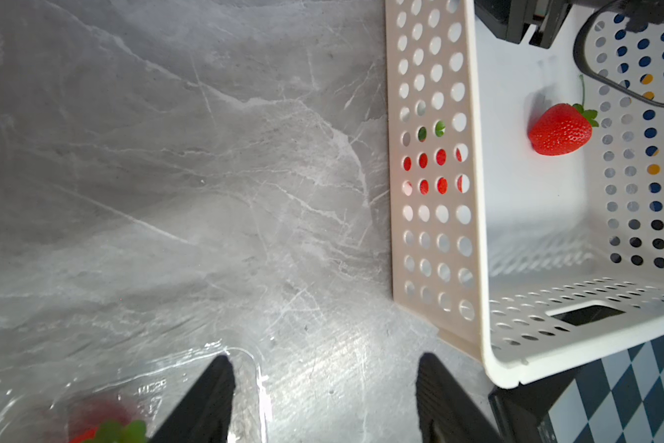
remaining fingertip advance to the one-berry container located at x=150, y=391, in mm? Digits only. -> 41
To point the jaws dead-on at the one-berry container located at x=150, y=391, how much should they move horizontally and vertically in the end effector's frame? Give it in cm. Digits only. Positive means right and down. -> (-8.8, 7.2)
